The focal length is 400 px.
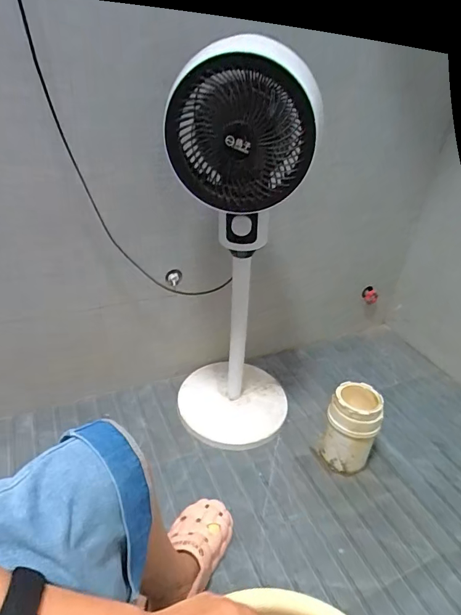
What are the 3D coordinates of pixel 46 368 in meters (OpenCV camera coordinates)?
(-0.456, 0.152, 0.997)

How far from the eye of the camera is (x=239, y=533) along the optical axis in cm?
76.9

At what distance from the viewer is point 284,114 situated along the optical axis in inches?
22.59

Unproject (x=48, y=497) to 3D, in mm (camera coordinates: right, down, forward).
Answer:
(-159, 166, 352)

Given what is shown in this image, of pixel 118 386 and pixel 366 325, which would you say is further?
pixel 366 325

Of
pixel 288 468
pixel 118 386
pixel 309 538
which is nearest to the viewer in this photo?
pixel 309 538

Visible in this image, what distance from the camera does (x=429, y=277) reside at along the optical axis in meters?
1.25

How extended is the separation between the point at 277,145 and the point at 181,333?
57.1 cm

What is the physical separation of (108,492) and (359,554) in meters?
0.59

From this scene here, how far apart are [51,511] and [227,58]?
0.58m

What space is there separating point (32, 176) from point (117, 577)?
0.70 metres

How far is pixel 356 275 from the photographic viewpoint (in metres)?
1.24

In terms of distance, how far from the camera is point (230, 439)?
0.95m

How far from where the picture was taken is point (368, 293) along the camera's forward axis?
1.28 metres

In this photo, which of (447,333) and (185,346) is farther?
(447,333)

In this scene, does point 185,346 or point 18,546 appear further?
point 185,346

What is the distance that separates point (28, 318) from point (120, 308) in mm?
204

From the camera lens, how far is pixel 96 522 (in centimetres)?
36.1

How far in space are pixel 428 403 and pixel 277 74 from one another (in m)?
0.95

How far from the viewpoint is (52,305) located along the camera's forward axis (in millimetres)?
897

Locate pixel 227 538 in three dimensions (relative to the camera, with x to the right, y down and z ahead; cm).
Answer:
(-0.5, 42.7, 74.4)

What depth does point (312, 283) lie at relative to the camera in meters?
1.18

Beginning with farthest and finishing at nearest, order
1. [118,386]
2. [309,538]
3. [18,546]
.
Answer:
[118,386]
[309,538]
[18,546]
